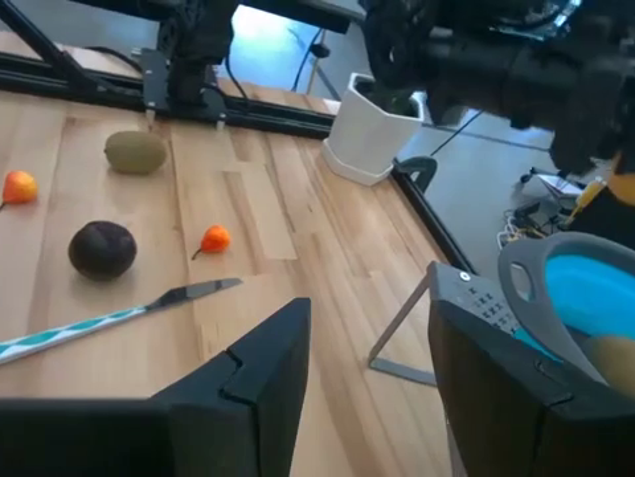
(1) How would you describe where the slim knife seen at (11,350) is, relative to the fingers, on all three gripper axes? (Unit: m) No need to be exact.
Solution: left by 0.27; down by 0.14; forward by 0.19
